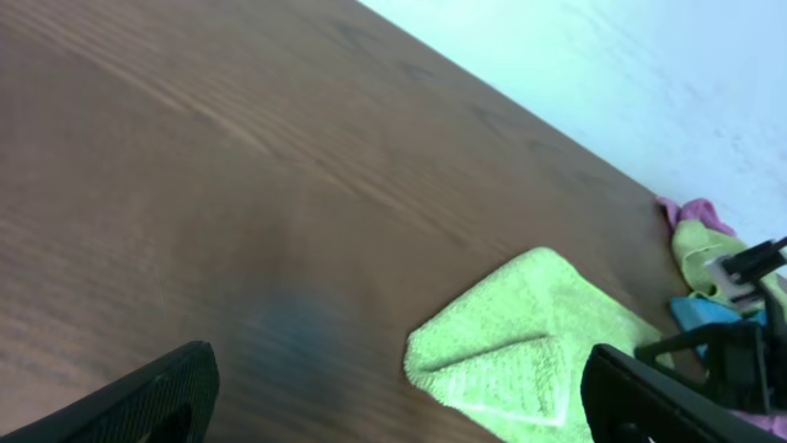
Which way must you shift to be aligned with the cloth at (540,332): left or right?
Right.
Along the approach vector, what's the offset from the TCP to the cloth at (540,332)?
Roughly 19cm.
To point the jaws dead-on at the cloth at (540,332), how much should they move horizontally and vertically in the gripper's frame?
12cm to the right, 16cm down.
